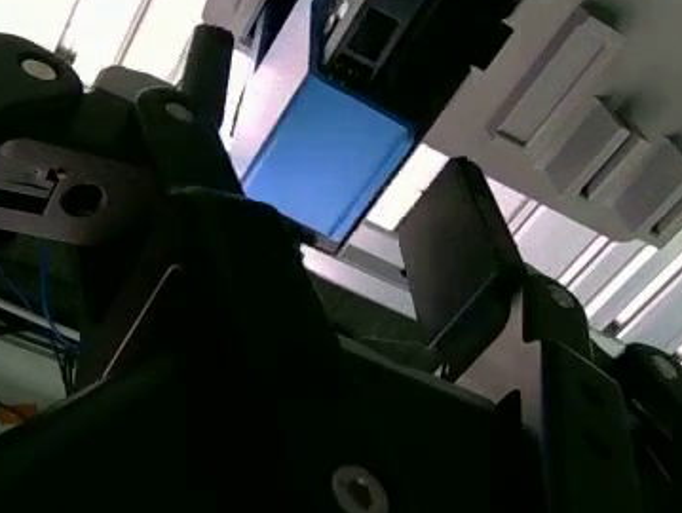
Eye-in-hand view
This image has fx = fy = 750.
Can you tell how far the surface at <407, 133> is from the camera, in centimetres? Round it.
13
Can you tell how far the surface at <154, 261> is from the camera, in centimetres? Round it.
9
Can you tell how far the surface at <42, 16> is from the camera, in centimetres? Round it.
27
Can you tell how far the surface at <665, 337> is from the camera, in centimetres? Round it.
38
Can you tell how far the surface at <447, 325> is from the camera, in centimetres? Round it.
13
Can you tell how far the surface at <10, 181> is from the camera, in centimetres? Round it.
9
